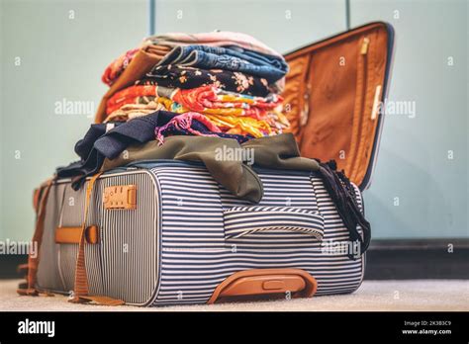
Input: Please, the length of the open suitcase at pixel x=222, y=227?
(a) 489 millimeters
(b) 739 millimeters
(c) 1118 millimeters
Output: (b) 739 millimeters
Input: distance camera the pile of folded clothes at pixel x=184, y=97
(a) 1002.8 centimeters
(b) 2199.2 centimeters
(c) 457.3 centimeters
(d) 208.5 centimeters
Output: (d) 208.5 centimeters
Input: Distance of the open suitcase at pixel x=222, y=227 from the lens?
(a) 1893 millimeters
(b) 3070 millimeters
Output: (a) 1893 millimeters
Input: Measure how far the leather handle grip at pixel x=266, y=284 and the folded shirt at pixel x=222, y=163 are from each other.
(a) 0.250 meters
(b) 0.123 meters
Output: (a) 0.250 meters
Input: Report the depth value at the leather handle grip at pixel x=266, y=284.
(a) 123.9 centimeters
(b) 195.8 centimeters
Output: (b) 195.8 centimeters
